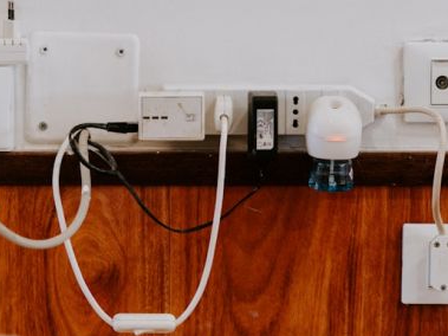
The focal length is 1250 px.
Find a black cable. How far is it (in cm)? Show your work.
Position in the image: (123, 179)
Endpoints: (69, 136), (225, 217)
Apparent size = √((225 − 69)² + (217 − 136)²) = 176 px
Real size ≈ 17.6 cm
Depth = focal length × real size ÷ apparent size = 1250 × 17.6 ÷ 176 = 125.0 cm
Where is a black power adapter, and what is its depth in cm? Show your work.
Position in the image: (261, 124)
Endpoints: (261, 91), (261, 161)
Apparent size = 161 − 91 = 70 px
Real size ≈ 7.0 cm
Depth = focal length × real size ÷ apparent size = 1250 × 7.0 ÷ 70 = 125.0 cm
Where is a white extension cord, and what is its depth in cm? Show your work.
Position in the image: (158, 318)
Endpoints: (114, 328), (229, 98)
Apparent size = √((229 − 114)² + (328 − 98)²) = 257 px
Real size ≈ 25.9 cm
Depth = focal length × real size ÷ apparent size = 1250 × 25.9 ÷ 257 = 126.0 cm
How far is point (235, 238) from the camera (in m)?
1.300
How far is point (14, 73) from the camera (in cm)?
130.2
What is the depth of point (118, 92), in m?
1.300
